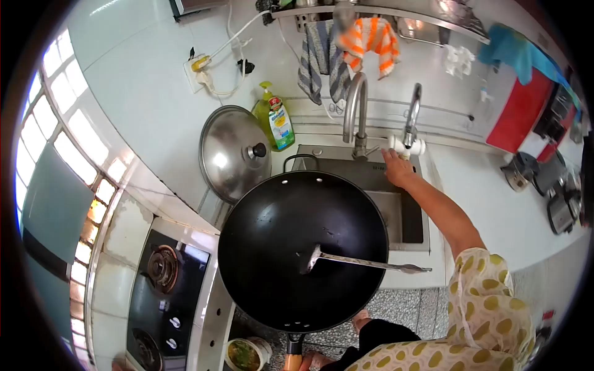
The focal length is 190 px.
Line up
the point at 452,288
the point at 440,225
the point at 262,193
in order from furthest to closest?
the point at 262,193
the point at 440,225
the point at 452,288

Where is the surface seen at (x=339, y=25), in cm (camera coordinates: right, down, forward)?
(7.8, -37.4, 34.5)

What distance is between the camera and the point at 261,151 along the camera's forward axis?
1.786 ft

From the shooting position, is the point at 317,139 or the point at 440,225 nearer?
the point at 440,225

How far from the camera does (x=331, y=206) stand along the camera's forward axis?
44.3cm

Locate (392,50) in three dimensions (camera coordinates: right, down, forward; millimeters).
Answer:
(195, -298, 329)

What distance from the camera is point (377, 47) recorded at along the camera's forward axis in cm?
36.4

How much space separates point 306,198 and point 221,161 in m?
0.258

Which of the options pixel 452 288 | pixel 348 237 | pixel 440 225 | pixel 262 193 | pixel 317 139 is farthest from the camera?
pixel 317 139

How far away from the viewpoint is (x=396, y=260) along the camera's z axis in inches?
19.10

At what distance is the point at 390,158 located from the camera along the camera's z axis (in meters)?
0.485

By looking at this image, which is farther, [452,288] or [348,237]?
[348,237]

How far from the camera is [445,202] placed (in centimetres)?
30.9

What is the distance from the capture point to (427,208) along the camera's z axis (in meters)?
0.337

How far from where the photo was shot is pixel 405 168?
44.0cm

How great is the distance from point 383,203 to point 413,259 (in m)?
0.371

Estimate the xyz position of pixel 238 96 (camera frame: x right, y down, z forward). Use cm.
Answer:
(-24.3, -29.3, 58.9)

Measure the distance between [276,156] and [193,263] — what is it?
53.2 centimetres

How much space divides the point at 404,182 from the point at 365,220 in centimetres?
13.3

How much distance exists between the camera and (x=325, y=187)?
0.460 m

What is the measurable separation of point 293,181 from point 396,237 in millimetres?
564

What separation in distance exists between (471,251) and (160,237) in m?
1.489
